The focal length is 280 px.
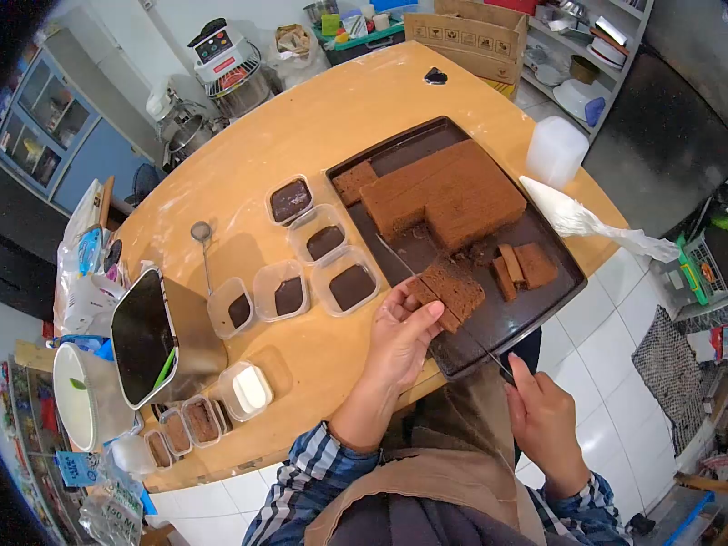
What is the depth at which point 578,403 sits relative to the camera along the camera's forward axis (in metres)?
0.790

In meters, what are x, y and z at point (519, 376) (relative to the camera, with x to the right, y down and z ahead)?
(0.157, 0.107, 0.240)

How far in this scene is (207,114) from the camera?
4.682 feet

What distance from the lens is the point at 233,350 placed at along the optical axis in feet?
1.325

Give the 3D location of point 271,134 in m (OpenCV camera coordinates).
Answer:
(-0.205, -0.294, 0.524)

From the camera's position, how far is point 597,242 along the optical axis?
0.302 m

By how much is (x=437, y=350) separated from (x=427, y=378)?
1.55 inches

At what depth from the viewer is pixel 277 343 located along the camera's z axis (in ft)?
1.278

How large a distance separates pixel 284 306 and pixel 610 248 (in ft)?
1.674

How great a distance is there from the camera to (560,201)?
0.986 ft

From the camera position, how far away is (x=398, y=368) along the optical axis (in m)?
0.265

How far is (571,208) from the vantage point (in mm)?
288

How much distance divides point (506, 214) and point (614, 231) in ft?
0.527

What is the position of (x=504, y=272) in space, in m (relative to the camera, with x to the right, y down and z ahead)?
(0.178, -0.001, 0.327)

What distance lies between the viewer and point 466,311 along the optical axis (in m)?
0.253
